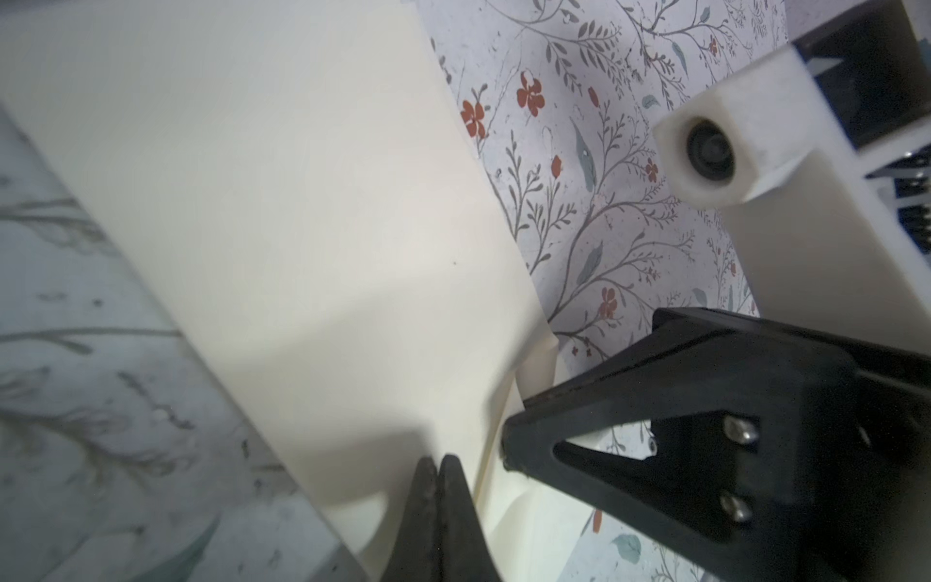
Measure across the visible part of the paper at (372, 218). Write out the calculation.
Physical size ≈ 9.8 cm
Opposite edges: (198, 354), (471, 141)
Size in the image = √((471 - 198)² + (354 - 141)²) = 346 px
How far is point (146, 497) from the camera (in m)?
0.064
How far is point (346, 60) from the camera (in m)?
0.090
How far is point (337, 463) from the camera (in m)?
0.085
